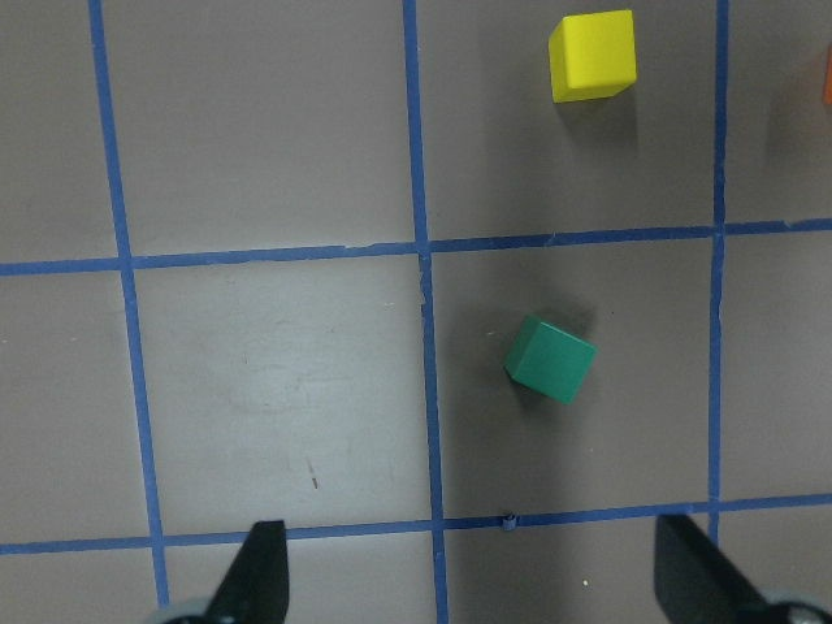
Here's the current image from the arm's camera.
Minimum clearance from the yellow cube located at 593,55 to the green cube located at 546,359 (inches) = 6
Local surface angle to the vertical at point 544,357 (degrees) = 83
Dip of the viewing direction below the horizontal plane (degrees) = 82
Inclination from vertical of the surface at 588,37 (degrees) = 88
